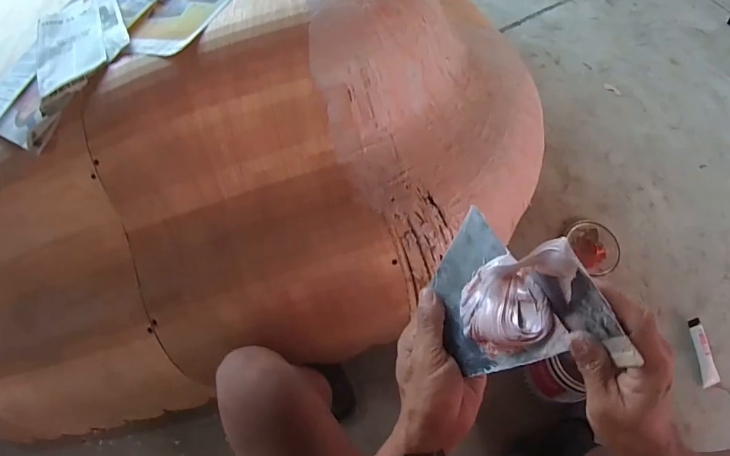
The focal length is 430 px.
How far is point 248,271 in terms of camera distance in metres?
0.561

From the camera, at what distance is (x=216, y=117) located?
503 millimetres

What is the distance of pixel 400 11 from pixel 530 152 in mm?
311

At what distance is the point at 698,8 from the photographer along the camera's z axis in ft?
4.494

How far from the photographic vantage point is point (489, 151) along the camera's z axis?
60.3 cm

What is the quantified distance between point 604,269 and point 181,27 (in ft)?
3.220

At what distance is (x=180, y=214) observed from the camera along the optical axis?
0.554m

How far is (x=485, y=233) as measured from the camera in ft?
1.139

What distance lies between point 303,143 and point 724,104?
151.3 cm

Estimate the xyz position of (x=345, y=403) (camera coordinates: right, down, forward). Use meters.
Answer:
(-0.051, 0.338, 0.786)

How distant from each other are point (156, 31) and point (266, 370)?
0.455 m

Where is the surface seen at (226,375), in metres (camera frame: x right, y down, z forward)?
(-0.147, 0.149, 0.407)

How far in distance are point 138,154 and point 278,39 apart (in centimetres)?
23.1

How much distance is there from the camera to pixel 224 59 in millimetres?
481

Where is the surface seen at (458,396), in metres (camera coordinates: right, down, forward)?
(0.070, 0.139, 0.326)

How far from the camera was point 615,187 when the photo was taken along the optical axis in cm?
100.6

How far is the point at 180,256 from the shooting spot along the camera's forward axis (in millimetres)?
551
